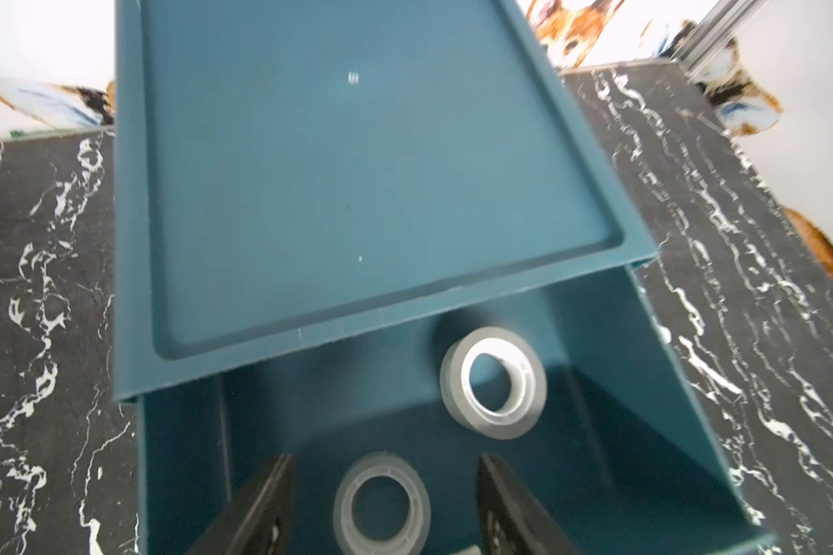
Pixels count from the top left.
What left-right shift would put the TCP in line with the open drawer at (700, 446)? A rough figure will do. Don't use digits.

right: eleven centimetres

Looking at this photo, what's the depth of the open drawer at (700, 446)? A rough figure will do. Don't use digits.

twelve centimetres

